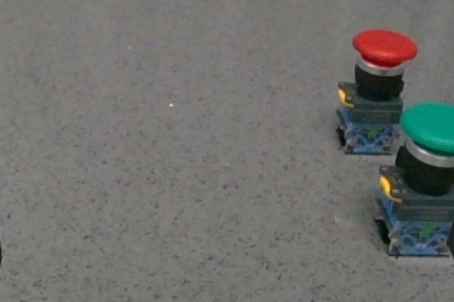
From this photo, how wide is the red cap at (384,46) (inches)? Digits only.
1.4
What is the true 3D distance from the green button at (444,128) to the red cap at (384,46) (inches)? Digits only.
3.6
